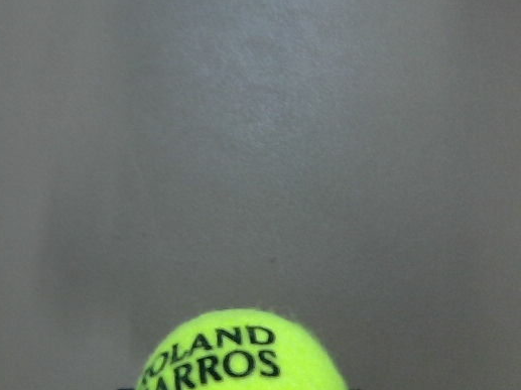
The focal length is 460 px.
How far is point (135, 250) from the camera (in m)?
0.201
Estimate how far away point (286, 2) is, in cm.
22.9
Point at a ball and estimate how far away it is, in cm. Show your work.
Location: (237, 353)
Edges: (151, 354), (328, 354)
Size in pixels = 328 - 151 = 177 px
Actual size: about 5.2 cm
Distance = focal length * actual size / size in pixels = 460 * 5.2 / 177 = 13.5 cm
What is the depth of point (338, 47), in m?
0.222
